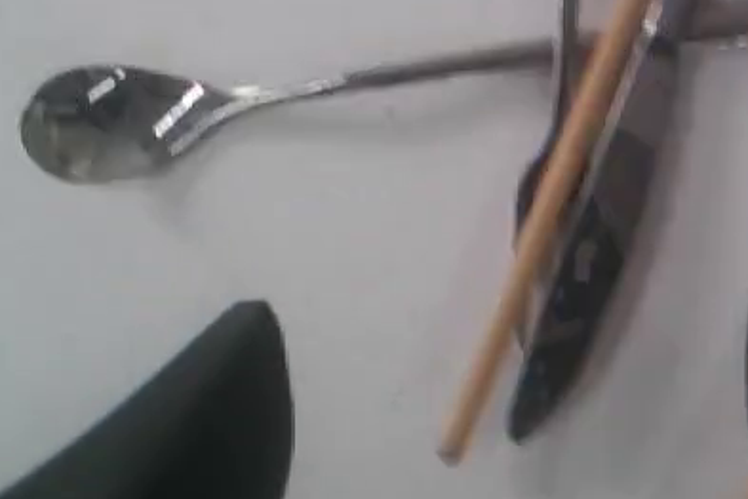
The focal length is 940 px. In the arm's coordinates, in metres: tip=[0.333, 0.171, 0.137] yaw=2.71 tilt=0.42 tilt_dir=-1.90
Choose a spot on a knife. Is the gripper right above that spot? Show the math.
Knife: at (583, 265)
Going straight down, the gripper lands at: (510, 313)
Error right in the image ≈ 0.019 m
Error up in the image ≈ 0.013 m
Image right, in the arm's axes = (cos(yaw), sin(yaw)) = (cos(2.71), sin(2.71)) = (-0.908, 0.418)
Image up, in the arm's axes = (-sin(yaw), cos(yaw)) = (-0.418, -0.908)
Move = error right · image right + error up · image up = 0.019 · (-0.908, 0.418) + 0.013 · (-0.418, -0.908) = (-0.023, -0.004) m
Goal = tip + move = (0.333, 0.171) + (-0.023, -0.004) = (0.310, 0.167) m
Distance to move = √((-0.023)² + (-0.004)²) = 0.023 m
Lined up (within 0.02 m)? 0.023 ≥ 0.02, so no
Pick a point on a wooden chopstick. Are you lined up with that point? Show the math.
Wooden chopstick: at (589, 109)
Going straight down, the gripper lands at: (510, 313)
Error right in the image ≈ 0.020 m
Error up in the image ≈ 0.054 m
Image right, in the arm's axes = (cos(yaw), sin(yaw)) = (cos(2.71), sin(2.71)) = (-0.908, 0.418)
Image up, in the arm's axes = (-sin(yaw), cos(yaw)) = (-0.418, -0.908)
Move = error right · image right + error up · image up = 0.020 · (-0.908, 0.418) + 0.054 · (-0.418, -0.908) = (-0.041, -0.041) m
Goal = tip + move = (0.333, 0.171) + (-0.041, -0.041) = (0.292, 0.130) m
Distance to move = √((-0.041)² + (-0.041)²) = 0.058 m
Lined up (within 0.02 m)? 0.058 ≥ 0.02, so no
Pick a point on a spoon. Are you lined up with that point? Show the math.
Spoon: at (113, 117)
Going straight down, the gripper lands at: (510, 313)
Error right in the image ≈ -0.112 m
Error up in the image ≈ 0.052 m
Image right, in the arm's axes = (cos(yaw), sin(yaw)) = (cos(2.71), sin(2.71)) = (-0.908, 0.418)
Image up, in the arm's axes = (-sin(yaw), cos(yaw)) = (-0.418, -0.908)
Move = error right · image right + error up · image up = -0.112 · (-0.908, 0.418) + 0.052 · (-0.418, -0.908) = (0.080, -0.094) m
Goal = tip + move = (0.333, 0.171) + (0.080, -0.094) = (0.413, 0.077) m
Distance to move = √(0.080² + (-0.094)²) = 0.123 m
Lined up (within 0.02 m)? 0.123 ≥ 0.02, so no
